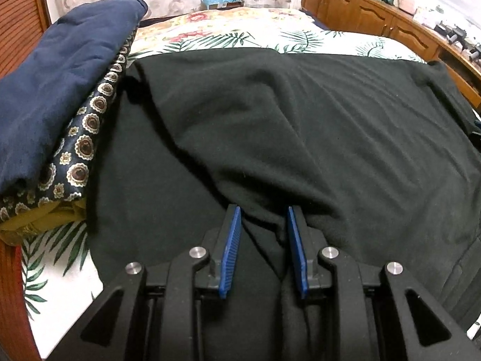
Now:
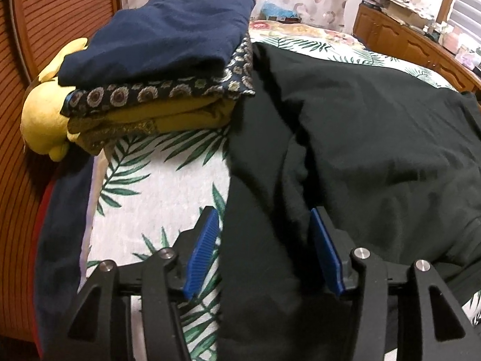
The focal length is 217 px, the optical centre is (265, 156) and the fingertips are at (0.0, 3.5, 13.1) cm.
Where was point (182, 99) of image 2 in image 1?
[33, 209]
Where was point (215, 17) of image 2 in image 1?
[72, 59]
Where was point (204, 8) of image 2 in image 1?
[69, 46]
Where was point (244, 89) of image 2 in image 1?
[70, 190]
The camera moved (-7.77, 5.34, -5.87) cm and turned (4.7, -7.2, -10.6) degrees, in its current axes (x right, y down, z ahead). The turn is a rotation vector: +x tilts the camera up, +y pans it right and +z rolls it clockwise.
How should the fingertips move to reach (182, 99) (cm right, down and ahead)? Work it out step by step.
Same point in image 1: (33, 209)
Lens distortion: too large to triangulate
Depth ~ 14.4 cm
Right of the camera ~ -5.9 cm
Down from the camera ~ -4.1 cm
Offset = (right, down, depth) - fingertips = (-5.9, -4.1, 14.4) - (0.0, 3.5, 13.1) = (-5.9, -7.6, 1.3) cm
Would closing now pinch that exact spot? no
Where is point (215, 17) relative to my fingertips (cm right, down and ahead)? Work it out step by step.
Same point in image 1: (72, 59)
Lens distortion: too large to triangulate
Depth ~ 19.6 cm
Right of the camera ~ -5.5 cm
Down from the camera ~ -15.2 cm
Offset = (right, down, depth) - fingertips = (-5.5, -15.2, 19.6) - (0.0, 3.5, 13.1) = (-5.5, -18.7, 6.5) cm
Would closing now pinch that exact spot? no
